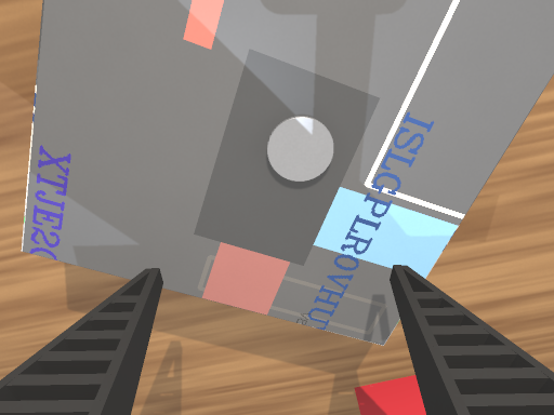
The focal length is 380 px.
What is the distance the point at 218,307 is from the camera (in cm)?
17.1

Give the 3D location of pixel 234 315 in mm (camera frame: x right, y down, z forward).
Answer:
(-19, 49, 173)

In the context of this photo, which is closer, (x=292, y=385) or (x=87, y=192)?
(x=87, y=192)

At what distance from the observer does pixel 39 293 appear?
0.166 metres

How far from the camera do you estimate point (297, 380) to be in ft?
0.631

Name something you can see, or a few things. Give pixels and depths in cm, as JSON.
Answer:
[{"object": "box", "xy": [209, 108], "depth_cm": 10.7}, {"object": "coin", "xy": [300, 148], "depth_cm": 11.0}]

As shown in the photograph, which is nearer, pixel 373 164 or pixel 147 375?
pixel 373 164

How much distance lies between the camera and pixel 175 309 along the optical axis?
17.1 cm

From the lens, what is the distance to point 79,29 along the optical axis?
97 mm

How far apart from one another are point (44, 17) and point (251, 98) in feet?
0.181

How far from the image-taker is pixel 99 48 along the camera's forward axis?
99mm

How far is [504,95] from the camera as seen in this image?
107 mm

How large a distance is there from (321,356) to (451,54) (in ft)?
0.469

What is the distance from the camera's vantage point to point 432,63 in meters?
0.103

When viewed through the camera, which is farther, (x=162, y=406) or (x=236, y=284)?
(x=162, y=406)

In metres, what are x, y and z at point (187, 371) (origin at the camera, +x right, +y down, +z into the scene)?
(-0.044, 0.081, 0.188)

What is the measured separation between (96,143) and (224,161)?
3.7 cm

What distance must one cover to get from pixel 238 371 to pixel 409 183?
0.421 feet
